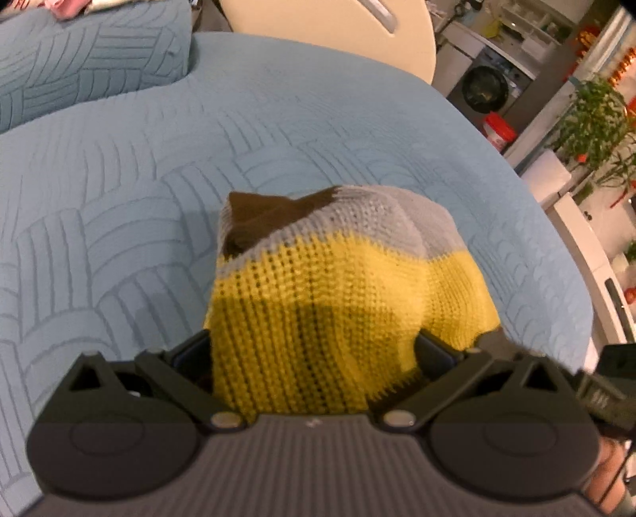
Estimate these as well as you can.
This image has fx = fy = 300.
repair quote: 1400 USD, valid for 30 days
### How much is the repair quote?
1400 USD

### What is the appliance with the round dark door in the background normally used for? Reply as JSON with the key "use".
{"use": "washing clothes"}

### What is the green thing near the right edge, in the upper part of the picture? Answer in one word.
Plant

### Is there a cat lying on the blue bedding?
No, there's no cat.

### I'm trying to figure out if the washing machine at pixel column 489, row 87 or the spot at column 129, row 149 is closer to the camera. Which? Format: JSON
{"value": "spot at column 129, row 149"}

